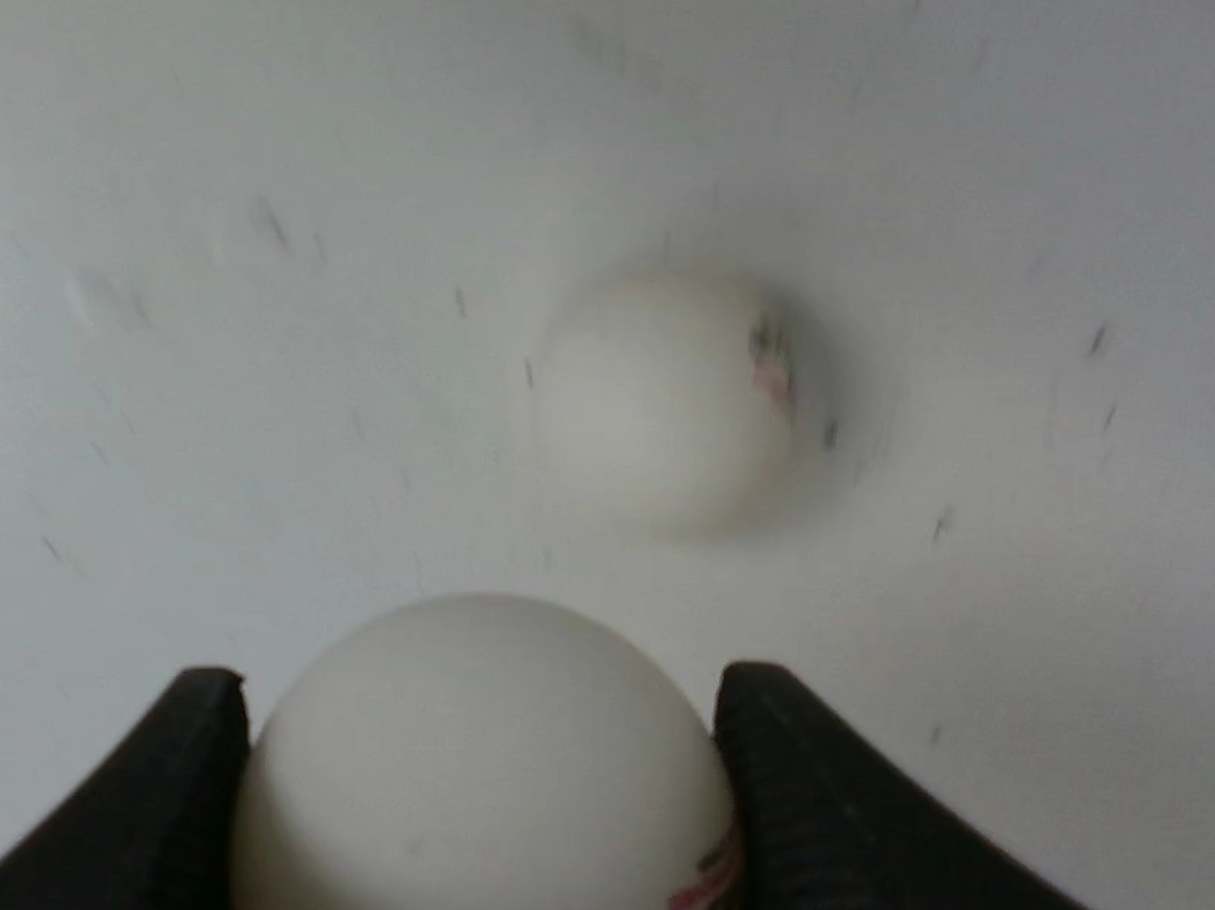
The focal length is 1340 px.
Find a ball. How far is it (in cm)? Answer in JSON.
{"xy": [486, 790], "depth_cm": 9.5}
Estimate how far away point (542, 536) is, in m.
0.218
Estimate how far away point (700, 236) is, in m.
0.209
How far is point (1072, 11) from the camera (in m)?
0.202
